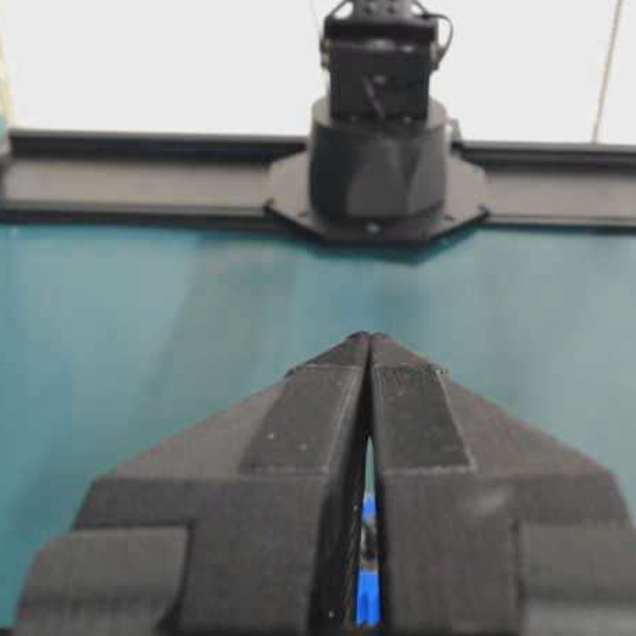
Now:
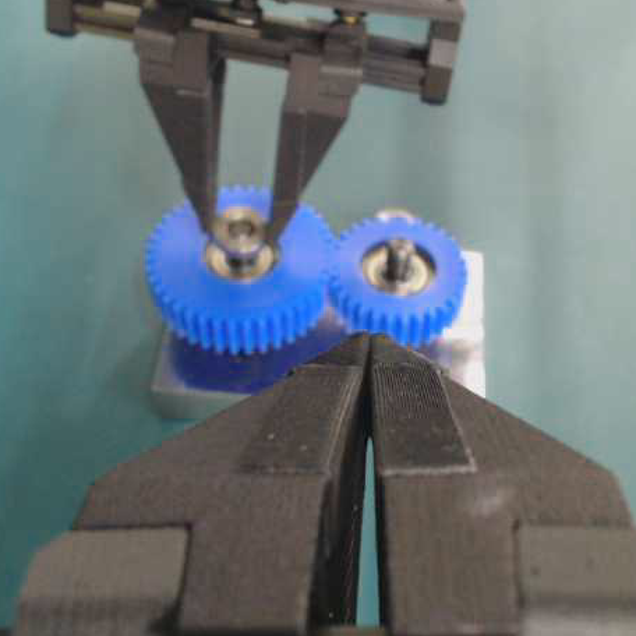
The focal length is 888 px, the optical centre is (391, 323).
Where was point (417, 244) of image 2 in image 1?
hidden
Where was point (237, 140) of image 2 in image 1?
hidden
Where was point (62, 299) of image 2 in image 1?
hidden
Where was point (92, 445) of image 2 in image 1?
out of view
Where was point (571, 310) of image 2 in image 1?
hidden
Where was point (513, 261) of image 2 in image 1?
hidden
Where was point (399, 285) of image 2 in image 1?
hidden
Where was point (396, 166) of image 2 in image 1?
hidden
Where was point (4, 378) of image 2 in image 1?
out of view
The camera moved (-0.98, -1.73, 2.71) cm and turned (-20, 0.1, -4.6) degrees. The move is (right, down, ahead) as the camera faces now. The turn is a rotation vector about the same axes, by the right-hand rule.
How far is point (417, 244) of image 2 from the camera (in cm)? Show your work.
Same point in image 1: hidden, so can't triangulate
Estimated depth ≈ 40.8 cm
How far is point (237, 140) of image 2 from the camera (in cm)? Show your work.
Same point in image 1: hidden, so can't triangulate
Estimated depth ≈ 53.4 cm
